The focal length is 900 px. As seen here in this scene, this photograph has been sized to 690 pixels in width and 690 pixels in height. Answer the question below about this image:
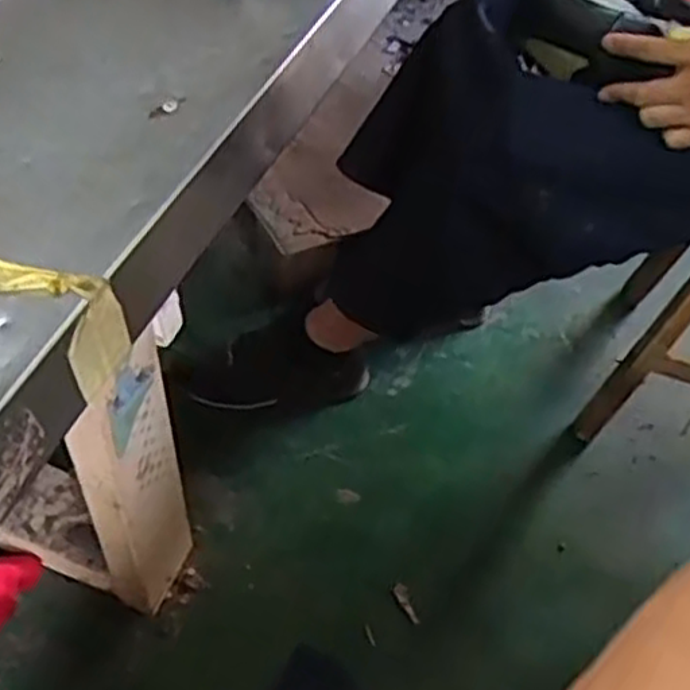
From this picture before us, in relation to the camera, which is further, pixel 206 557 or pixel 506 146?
pixel 206 557

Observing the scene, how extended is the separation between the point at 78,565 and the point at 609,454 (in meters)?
0.683

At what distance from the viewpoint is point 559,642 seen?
3.361ft

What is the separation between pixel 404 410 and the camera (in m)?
1.255

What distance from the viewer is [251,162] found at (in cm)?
57.4

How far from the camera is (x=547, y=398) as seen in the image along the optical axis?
1.326m

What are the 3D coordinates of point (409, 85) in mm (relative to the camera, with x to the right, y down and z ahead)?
(68, -278, 962)

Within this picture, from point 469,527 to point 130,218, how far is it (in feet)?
2.500

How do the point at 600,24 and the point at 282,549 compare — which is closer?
the point at 600,24

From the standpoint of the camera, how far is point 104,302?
43.8 cm

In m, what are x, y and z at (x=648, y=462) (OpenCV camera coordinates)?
(0.399, 0.155, 1.213)

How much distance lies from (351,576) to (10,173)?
715 millimetres

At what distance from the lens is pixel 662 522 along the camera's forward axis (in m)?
1.173

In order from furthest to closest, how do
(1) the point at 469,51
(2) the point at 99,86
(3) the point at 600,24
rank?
(1) the point at 469,51 > (3) the point at 600,24 > (2) the point at 99,86

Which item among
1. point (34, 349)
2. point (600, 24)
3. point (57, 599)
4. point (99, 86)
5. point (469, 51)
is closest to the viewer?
point (34, 349)

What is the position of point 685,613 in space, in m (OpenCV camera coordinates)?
(0.115, 0.091, 0.314)

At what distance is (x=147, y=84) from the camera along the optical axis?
0.562 metres

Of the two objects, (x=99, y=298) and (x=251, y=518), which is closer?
(x=99, y=298)

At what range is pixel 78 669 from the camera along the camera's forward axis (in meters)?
1.003

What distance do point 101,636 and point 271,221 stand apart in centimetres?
64.6

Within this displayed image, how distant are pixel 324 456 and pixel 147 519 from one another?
0.341 metres

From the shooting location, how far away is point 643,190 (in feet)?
2.713

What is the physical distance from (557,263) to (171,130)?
0.511 meters
